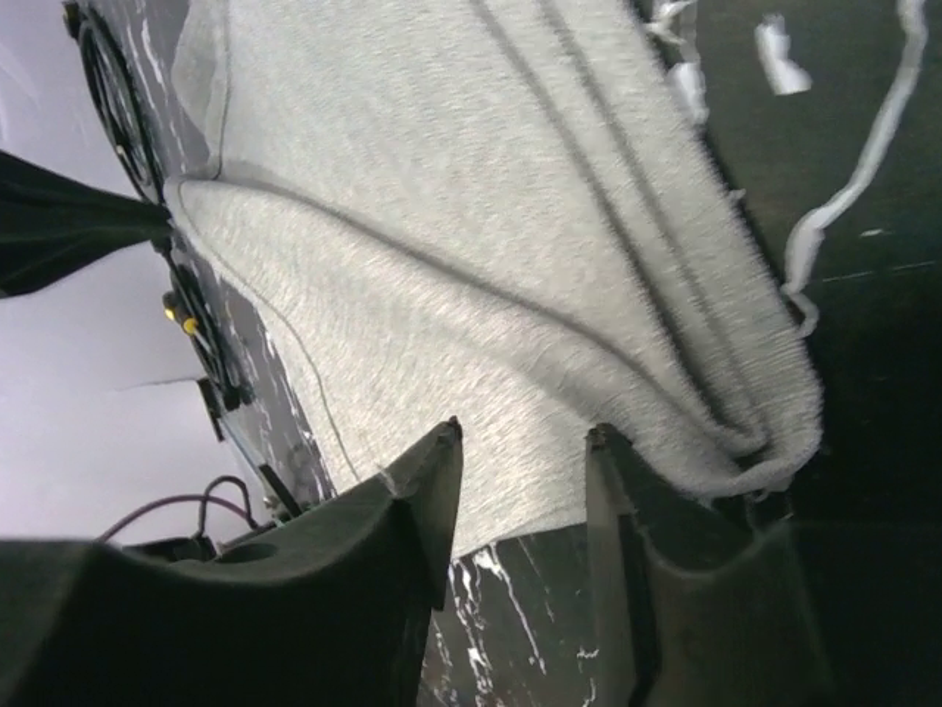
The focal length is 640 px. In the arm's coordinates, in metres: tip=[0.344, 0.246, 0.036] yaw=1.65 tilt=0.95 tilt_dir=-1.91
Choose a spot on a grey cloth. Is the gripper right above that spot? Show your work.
Grey cloth: pixel (462, 217)
Where the gripper would land: (573, 410)
Gap right in the image: about -0.047 m
Gap up in the image: about 0.037 m
Image right, in the arm's axes = (cos(yaw), sin(yaw)) = (cos(1.65), sin(1.65)) = (-0.079, 0.997)
Image up, in the arm's axes = (-sin(yaw), cos(yaw)) = (-0.997, -0.079)
Move = gap right * image right + gap up * image up = -0.047 * (-0.079, 0.997) + 0.037 * (-0.997, -0.079) = (-0.033, -0.050) m
New position = tip + move = (0.344, 0.246) + (-0.033, -0.050) = (0.311, 0.196) m
Distance to move = sqrt((-0.033)^2 + (-0.050)^2) = 0.060 m
Lined up (within 0.02 m)? 0.060 >= 0.02, so no
